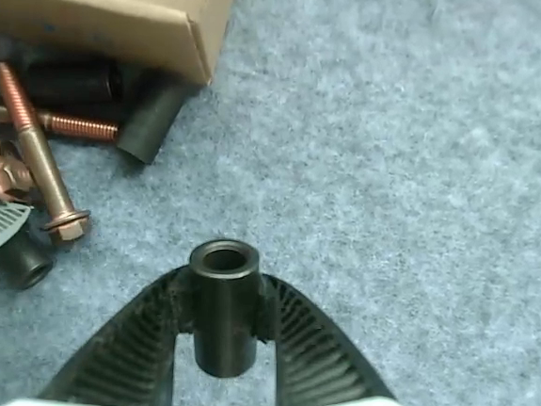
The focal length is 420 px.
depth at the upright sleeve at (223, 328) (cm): 11.4
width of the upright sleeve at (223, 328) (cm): 1.9
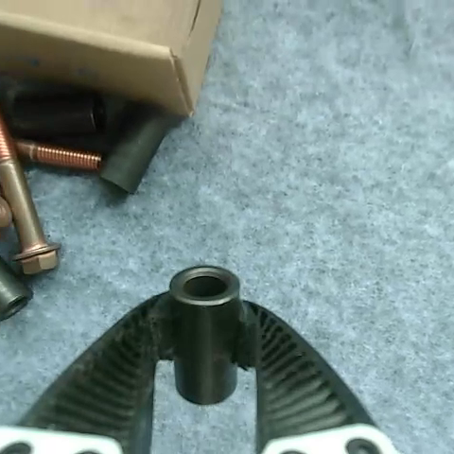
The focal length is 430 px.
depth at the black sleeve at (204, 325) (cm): 11.1
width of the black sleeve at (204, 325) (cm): 1.9
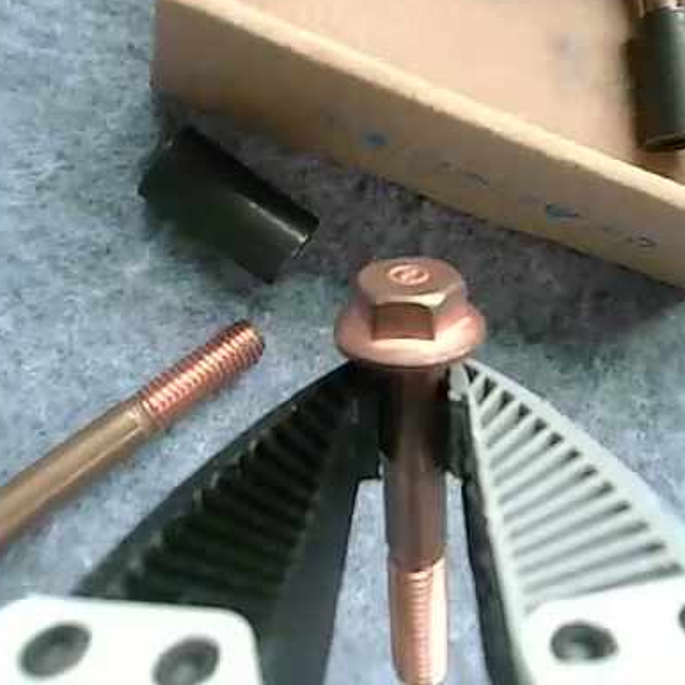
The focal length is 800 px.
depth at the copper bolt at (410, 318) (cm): 10.7
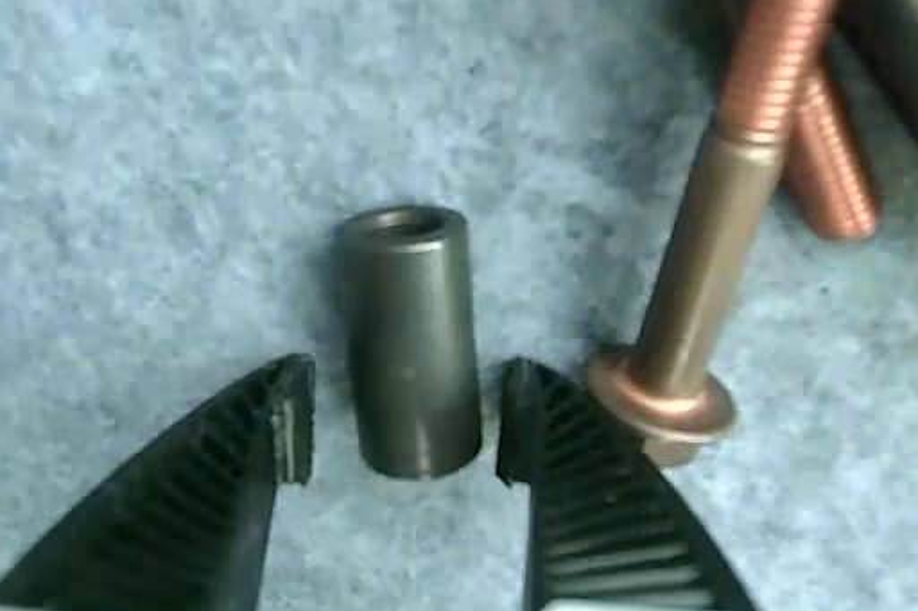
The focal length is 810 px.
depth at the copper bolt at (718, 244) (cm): 10.1
